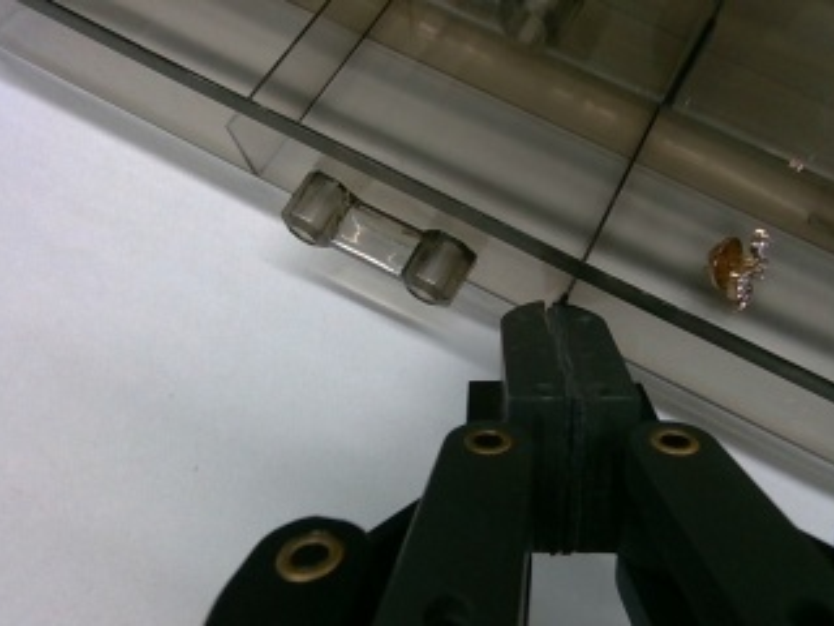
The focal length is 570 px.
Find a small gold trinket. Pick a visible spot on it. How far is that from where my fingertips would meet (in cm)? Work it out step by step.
Where the fingertips would meet: pixel (543, 356), depth ≈ 11.2 cm
Small gold trinket: pixel (736, 267), depth ≈ 12.5 cm
Forward = object depth − fingertip depth = 12.5 − 11.2 = 1.3 cm
Right of the fingertips ≈ 4.4 cm
Down from the fingertips ≈ -1.9 cm
Straight-line distance = √(forward² + right² + down²) = √(1.3² + 4.4² + (-1.9)²) = 5.0 cm
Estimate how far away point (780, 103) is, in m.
0.083
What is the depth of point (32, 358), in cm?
11.0
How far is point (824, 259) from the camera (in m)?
0.132
